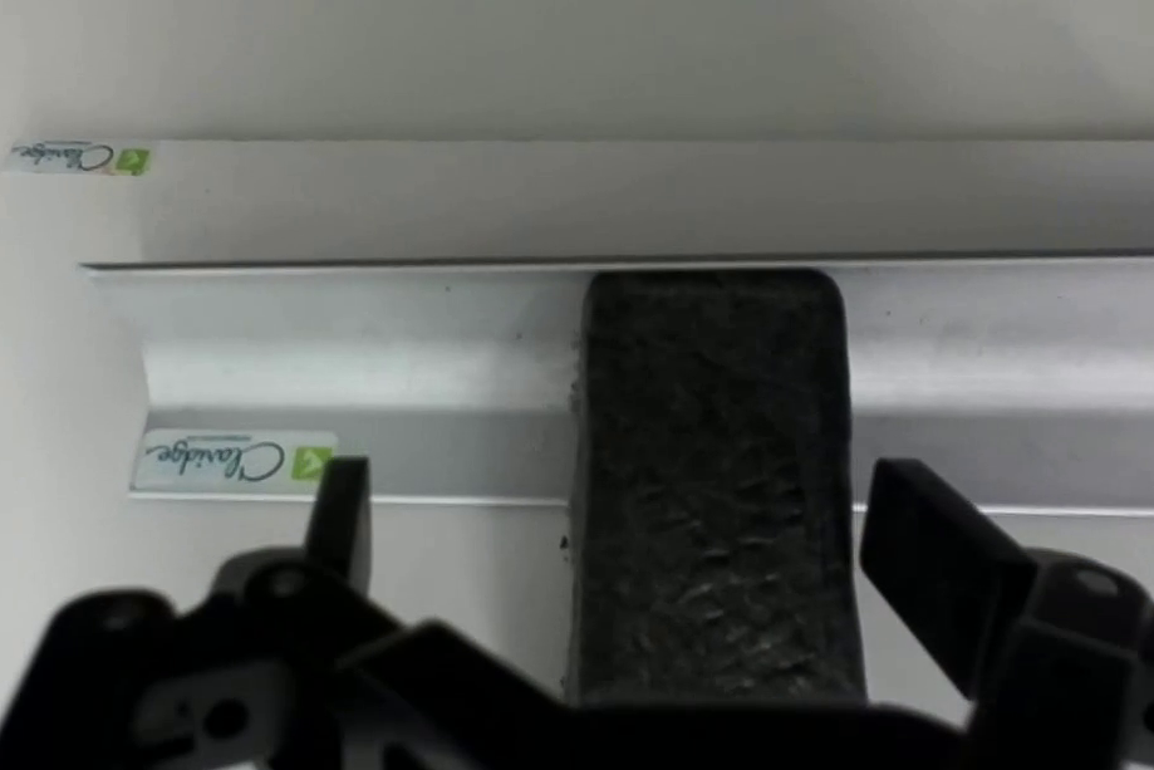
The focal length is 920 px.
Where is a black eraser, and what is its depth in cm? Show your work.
Location: (718, 486)
Edges: (575, 485), (849, 485)
Size in pixels = 849 - 575 = 274 px
Physical size ≈ 4.9 cm
Distance from the camera = focal length × physical size / size in pixels = 920 × 4.9 / 274 = 16.5 cm
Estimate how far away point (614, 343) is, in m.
0.181
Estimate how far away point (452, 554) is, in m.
0.215
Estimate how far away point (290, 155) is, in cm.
29.3
